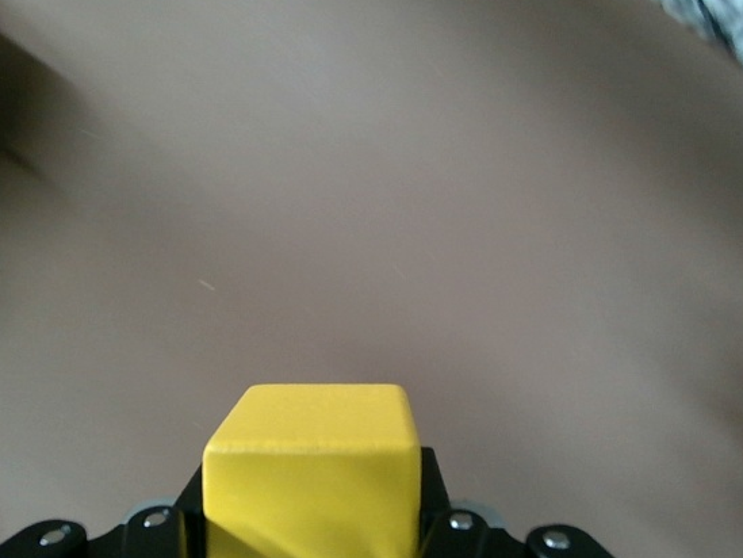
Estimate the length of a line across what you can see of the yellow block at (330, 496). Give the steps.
True size ~ 5.1 cm
Edge pixels: (203, 496), (418, 496)
Size in pixels = 418 - 203 = 215 px
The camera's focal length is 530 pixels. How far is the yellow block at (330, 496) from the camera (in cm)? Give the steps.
Depth = focal length * true size / size in pixels = 530 * 5.1 / 215 = 12.6 cm
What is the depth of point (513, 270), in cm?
48.8
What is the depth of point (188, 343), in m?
0.526
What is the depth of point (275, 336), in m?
0.517
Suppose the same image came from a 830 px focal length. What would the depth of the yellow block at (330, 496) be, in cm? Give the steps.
Depth = focal length * true size / size in pixels = 830 * 5.1 / 215 = 19.7 cm
